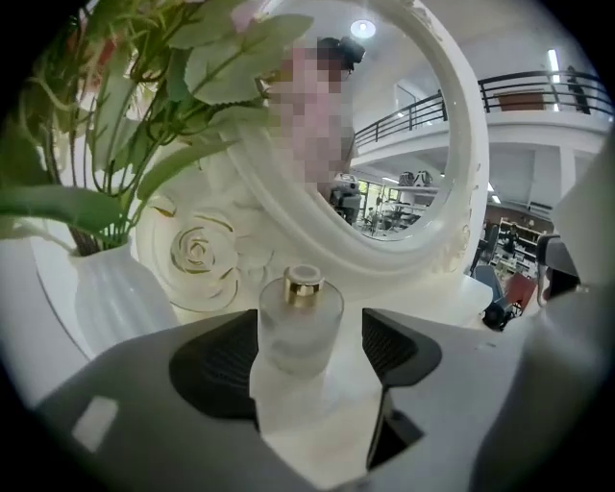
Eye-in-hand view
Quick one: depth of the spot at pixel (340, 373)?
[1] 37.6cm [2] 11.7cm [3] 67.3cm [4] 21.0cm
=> 2
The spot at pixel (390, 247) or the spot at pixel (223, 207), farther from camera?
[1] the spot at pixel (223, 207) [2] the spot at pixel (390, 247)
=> 2
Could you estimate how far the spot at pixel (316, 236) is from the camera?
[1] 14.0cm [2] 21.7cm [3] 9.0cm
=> 1
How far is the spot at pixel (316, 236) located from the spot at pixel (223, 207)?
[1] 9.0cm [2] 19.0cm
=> 1
